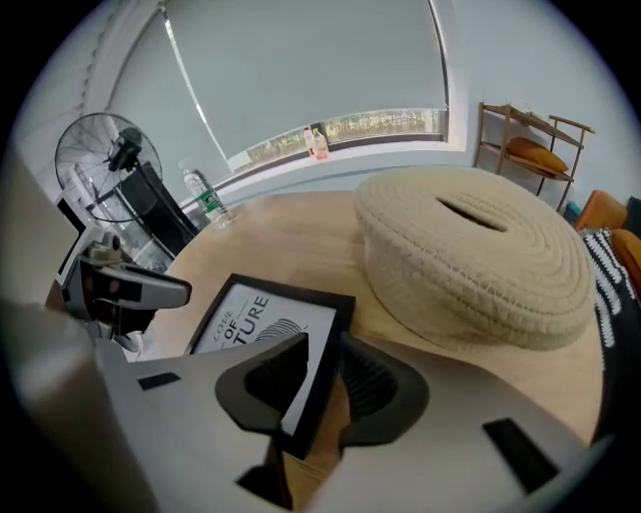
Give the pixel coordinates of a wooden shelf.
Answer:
(526, 129)

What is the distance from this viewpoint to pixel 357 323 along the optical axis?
14.9 centimetres

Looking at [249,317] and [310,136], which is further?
[310,136]

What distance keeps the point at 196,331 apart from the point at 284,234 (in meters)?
0.230

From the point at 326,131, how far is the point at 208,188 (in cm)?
115.4

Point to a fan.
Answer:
[110, 165]

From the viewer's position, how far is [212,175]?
139.1 centimetres

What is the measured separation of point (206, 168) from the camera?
1325mm

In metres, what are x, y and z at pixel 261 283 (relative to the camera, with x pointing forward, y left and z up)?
(0.212, 0.086, -0.039)

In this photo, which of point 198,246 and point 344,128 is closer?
point 198,246

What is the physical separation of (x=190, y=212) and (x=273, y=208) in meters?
1.970

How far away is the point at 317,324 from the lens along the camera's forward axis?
0.494ft

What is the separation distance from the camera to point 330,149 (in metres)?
1.121

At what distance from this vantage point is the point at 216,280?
0.876ft

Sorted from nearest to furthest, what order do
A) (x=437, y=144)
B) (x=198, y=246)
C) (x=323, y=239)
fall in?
(x=323, y=239) → (x=198, y=246) → (x=437, y=144)

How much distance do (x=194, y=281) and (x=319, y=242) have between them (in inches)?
11.93

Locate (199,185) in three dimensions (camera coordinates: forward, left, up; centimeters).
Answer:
(34.3, 34.6, 20.3)

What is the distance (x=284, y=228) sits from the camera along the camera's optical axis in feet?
1.038

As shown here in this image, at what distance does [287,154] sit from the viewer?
1.257 m
